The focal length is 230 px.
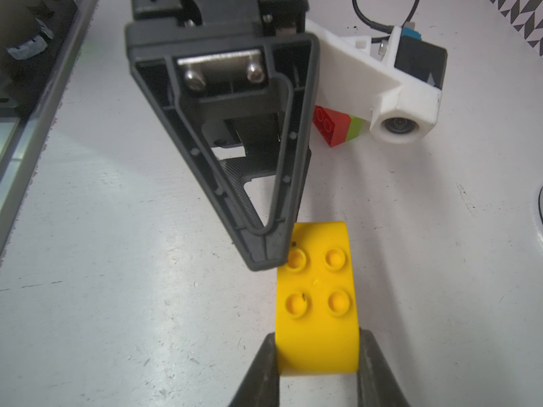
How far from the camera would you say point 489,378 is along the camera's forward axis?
0.152 m

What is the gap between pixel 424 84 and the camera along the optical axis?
4.16 inches

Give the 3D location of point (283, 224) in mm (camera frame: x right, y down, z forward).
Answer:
(5, 8, 85)

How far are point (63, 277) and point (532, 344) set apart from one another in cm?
37.8

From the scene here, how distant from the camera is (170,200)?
22.1 centimetres

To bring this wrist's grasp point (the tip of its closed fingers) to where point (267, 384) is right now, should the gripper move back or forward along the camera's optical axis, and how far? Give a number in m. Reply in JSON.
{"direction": "back", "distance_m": 0.024}

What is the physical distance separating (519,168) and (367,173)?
20.5 centimetres

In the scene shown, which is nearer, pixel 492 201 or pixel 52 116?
pixel 492 201

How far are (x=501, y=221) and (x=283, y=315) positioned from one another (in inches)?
10.84

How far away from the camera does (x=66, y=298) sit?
0.601 feet

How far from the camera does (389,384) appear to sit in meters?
0.059

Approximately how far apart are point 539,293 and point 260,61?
0.299 m

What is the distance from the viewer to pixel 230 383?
0.517ft

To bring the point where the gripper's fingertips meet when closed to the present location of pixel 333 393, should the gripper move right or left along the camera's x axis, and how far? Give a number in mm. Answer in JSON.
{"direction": "right", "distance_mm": 27}

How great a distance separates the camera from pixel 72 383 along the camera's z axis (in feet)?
0.524

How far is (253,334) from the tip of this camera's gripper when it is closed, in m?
0.092

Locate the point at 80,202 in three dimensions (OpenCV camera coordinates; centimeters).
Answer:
(-16.4, 0.0, 21.9)

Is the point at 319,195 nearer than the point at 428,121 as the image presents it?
No

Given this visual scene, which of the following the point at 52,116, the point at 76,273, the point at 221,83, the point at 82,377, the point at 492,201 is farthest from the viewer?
the point at 52,116

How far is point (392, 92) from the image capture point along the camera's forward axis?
10.5 centimetres

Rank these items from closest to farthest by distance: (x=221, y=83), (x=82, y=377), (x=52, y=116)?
(x=221, y=83) < (x=82, y=377) < (x=52, y=116)

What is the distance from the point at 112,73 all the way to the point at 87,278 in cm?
23.1

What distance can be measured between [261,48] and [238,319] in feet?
0.539

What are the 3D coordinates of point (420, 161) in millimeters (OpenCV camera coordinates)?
(176, -46, 250)

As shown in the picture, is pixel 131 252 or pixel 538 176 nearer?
pixel 131 252

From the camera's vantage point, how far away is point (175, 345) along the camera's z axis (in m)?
0.168

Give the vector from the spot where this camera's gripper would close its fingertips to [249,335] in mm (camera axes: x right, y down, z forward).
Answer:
(-32, 38, 79)
